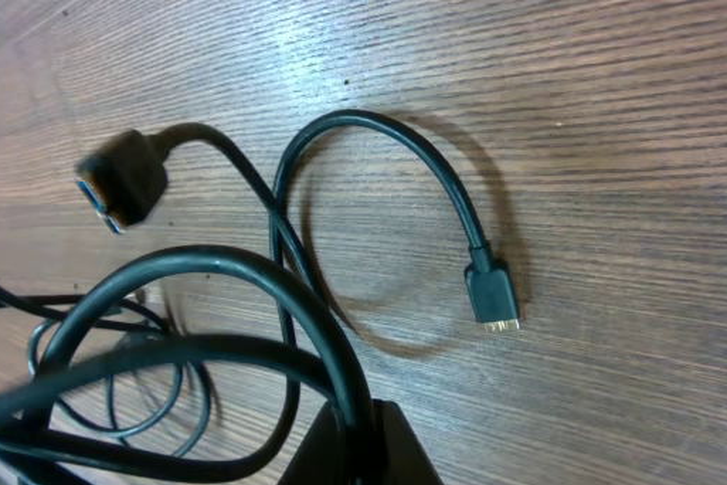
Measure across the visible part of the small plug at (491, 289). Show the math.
Actual span ≈ 1.5 cm
Opposite edges: (469, 296), (512, 284)
Apparent span = √((512 - 469)² + (296 - 284)²) = 45 px
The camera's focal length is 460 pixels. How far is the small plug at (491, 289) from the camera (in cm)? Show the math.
Distance = focal length × actual span / apparent span = 460 × 1.5 / 45 = 15.3 cm
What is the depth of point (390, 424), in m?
0.079
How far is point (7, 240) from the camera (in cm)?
38.4
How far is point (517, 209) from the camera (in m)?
0.151
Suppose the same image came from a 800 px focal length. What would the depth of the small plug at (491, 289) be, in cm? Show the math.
Distance = focal length × actual span / apparent span = 800 × 1.5 / 45 = 26.7 cm
